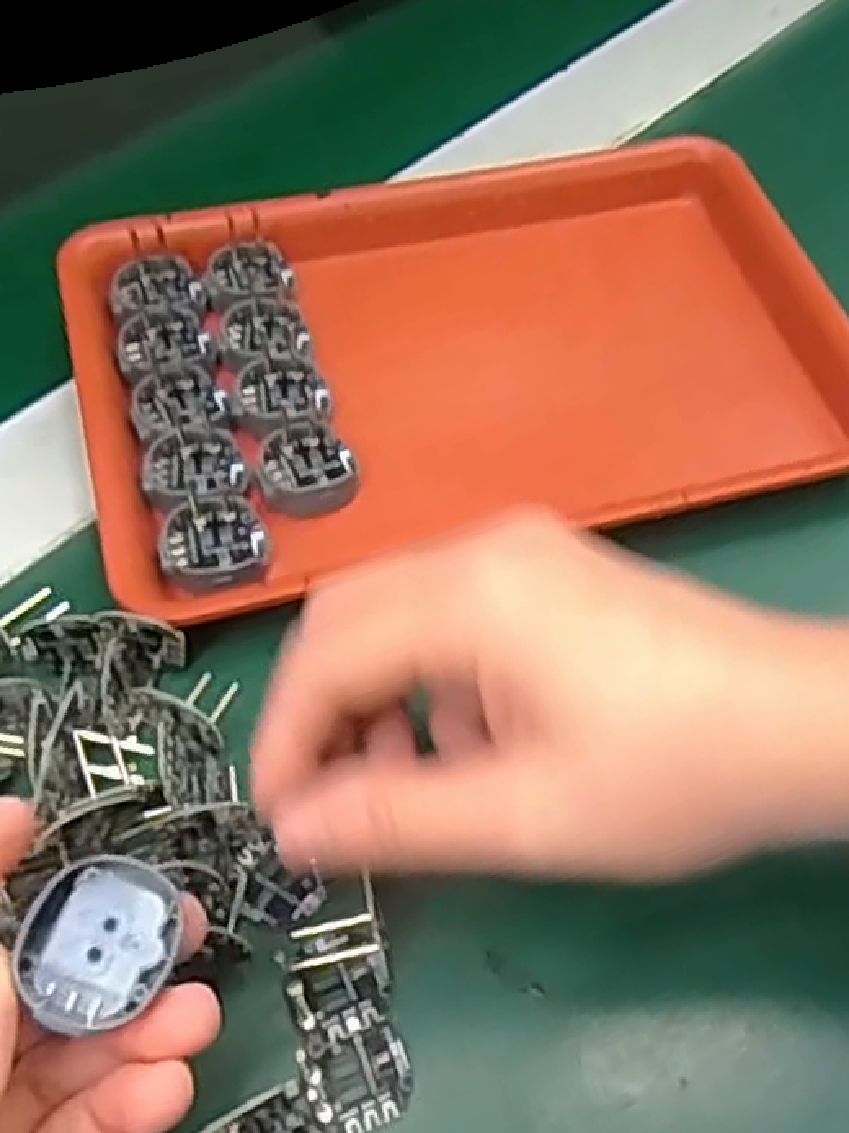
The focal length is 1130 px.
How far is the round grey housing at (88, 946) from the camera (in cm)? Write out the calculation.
Endpoints: (97, 855), (97, 1034)
Physical span ≈ 3.1 cm
Span in the image = 1034 − 855 = 179 px
Depth = focal length × physical span ÷ span in the image = 1130 × 3.1 ÷ 179 = 19.6 cm
